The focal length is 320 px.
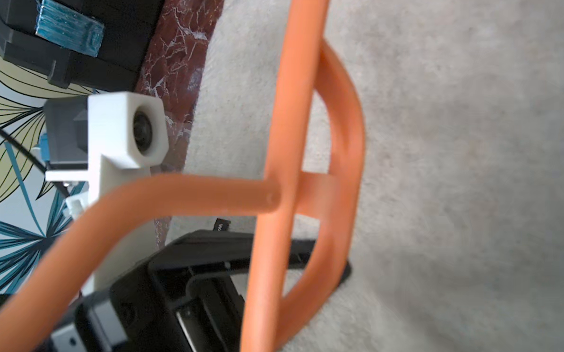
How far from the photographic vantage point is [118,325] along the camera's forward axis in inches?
4.19

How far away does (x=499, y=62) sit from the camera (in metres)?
0.143

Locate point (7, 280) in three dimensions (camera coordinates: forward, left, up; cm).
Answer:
(58.6, 56.1, -19.9)

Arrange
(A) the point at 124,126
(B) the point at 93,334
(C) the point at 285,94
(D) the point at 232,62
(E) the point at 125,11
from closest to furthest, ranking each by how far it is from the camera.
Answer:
(C) the point at 285,94 → (B) the point at 93,334 → (A) the point at 124,126 → (D) the point at 232,62 → (E) the point at 125,11

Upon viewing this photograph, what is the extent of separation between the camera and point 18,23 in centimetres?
36.7

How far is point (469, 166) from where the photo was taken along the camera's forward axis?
0.477 ft

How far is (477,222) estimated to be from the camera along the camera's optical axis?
142mm

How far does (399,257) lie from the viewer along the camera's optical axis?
0.531 ft

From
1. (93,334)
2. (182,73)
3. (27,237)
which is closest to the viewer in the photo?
(93,334)

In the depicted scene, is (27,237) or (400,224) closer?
(400,224)

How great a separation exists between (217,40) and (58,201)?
537 mm

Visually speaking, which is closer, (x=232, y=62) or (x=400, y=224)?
(x=400, y=224)

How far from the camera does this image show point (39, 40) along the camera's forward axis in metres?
0.382

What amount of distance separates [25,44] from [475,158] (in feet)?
1.611

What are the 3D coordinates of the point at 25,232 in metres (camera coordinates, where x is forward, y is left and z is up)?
(0.589, 0.522, -0.108)

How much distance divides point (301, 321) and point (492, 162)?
0.110 metres

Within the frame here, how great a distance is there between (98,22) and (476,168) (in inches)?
18.02

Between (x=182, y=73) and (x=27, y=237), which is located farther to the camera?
(x=27, y=237)

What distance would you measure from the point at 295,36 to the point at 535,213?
0.119 metres

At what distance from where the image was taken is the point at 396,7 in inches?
6.95

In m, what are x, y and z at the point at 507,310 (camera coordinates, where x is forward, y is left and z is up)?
(0.133, -0.088, -0.050)

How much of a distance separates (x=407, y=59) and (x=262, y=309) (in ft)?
0.476

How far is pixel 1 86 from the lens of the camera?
518 millimetres
